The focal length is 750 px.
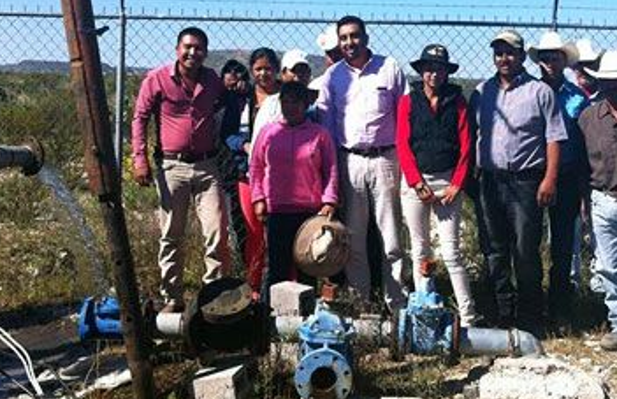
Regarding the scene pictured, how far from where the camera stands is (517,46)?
195 inches

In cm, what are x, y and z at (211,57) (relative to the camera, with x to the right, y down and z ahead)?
(-86, -127, 676)

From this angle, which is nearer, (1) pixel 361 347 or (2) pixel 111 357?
(1) pixel 361 347

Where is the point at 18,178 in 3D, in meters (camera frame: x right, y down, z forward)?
(-3.23, -0.25, 8.82)

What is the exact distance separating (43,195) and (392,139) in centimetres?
499

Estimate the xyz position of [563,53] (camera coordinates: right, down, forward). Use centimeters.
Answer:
(191, -110, 544)

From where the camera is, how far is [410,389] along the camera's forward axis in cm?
432

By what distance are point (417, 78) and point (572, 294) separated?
84.7 inches

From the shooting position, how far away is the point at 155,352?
5093mm

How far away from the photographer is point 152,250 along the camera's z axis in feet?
21.3

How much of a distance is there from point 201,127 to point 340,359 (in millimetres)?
2253

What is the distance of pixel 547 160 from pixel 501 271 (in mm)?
862

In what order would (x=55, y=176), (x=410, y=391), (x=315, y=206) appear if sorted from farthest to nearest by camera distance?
(x=55, y=176) > (x=315, y=206) > (x=410, y=391)

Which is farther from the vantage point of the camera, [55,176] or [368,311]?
[55,176]

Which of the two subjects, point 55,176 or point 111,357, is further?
point 55,176

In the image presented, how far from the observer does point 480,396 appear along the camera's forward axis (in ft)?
13.1

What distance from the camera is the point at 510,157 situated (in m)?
4.94

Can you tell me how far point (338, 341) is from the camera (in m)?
3.91

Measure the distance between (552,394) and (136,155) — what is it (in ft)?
10.4

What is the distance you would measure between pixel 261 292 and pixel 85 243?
94.3 inches

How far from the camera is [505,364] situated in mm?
4263

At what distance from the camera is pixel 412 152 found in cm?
496

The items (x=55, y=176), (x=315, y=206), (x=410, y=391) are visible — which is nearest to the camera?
(x=410, y=391)
